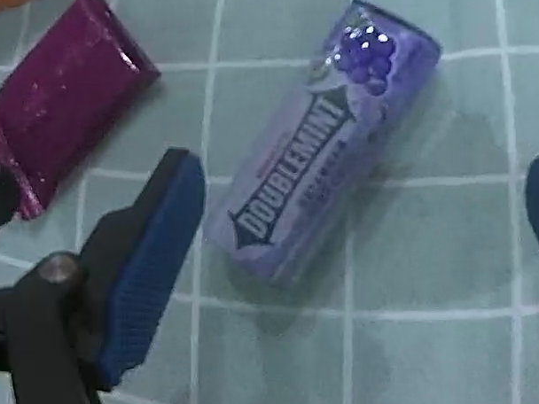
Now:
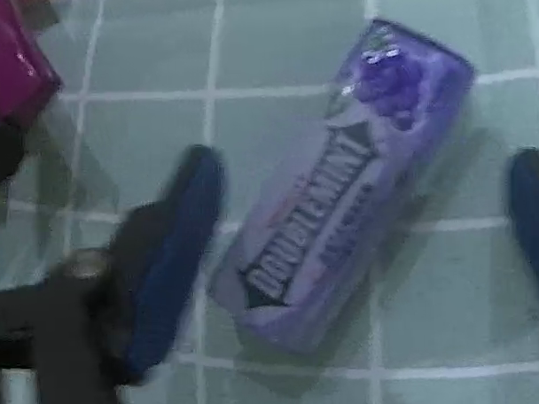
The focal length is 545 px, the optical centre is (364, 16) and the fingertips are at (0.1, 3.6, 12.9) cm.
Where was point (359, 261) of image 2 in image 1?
[334, 209]
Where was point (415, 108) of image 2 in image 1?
[386, 77]
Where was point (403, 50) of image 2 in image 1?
[378, 27]
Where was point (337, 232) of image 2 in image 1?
[315, 182]
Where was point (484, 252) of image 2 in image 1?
[448, 208]
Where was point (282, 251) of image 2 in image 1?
[268, 197]
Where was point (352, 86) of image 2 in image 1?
[333, 57]
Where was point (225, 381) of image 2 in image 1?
[216, 319]
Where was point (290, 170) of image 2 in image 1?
[276, 129]
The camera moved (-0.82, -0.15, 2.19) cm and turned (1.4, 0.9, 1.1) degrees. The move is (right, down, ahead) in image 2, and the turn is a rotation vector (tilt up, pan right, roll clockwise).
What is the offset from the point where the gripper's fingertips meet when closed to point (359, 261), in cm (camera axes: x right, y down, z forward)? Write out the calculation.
In image 1: (334, 209)
Lens distortion: too large to triangulate
Depth by eye ~ 11.6 cm
Right of the camera ~ -0.1 cm
Down from the camera ~ 5.6 cm
Offset = (right, down, depth) - fingertips = (-0.1, 5.6, 11.6) - (0.1, 3.6, 12.9) = (-0.2, 2.0, -1.3) cm
If I closed now, would that point be between the fingertips? maybe
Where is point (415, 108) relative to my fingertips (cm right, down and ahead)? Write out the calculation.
In image 1: (386, 77)
Lens distortion: small
Without the rotation = (386, 77) rotated by (-1.4, -0.9, -1.1) degrees = (379, 90)
Parallax in x = 379 - 415 = -36 px
Pixels from centre = 379 - 364 = 15 px
Depth = (focal length * move right - pixels from centre * move ahead) / parallax = (545 * (-0.82) - 15 * 2.19) / (-36) = (-446.9 - 32.85) / (-36) = -479.75 / (-36) = 13.3 cm
Right of the camera = (x - centre x) * depth / focal length = (415 - 364) * 13.3 / 545 = 1.2 cm
Down from the camera = (y - centre y) * depth / focal length = (108 - 16) * 13.3 / 545 = 2.2 cm
Offset = (right, down, depth) - fingertips = (1.2, 2.2, 13.3) - (0.1, 3.6, 12.9) = (1.1, -1.4, 0.4) cm
If I closed now, would that point be between the fingertips? maybe
